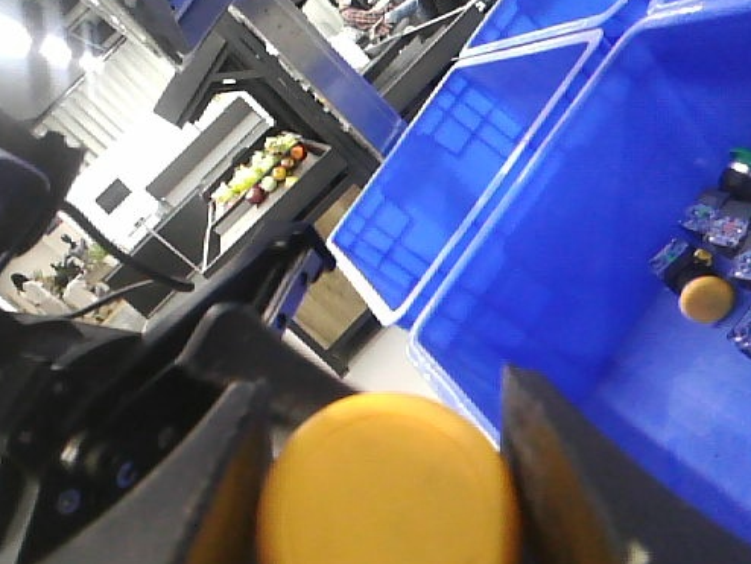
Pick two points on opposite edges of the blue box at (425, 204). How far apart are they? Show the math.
Actual span: about 32.0 cm
Edges: (362, 292), (542, 42)
Span in pixels = sqrt((542 - 362)^2 + (292 - 42)^2) = 308 px
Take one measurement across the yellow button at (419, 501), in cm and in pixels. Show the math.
Actual span: about 3.4 cm
Edges: (260, 501), (514, 501)
Span in pixels = 514 - 260 = 254 px
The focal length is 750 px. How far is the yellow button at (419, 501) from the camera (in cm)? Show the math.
Depth = focal length * actual span / span in pixels = 750 * 3.4 / 254 = 10.0 cm
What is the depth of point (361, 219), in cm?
101.7
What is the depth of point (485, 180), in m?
1.057
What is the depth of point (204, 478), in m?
0.084
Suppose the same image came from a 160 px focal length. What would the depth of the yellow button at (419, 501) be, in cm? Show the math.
Depth = focal length * actual span / span in pixels = 160 * 3.4 / 254 = 2.1 cm
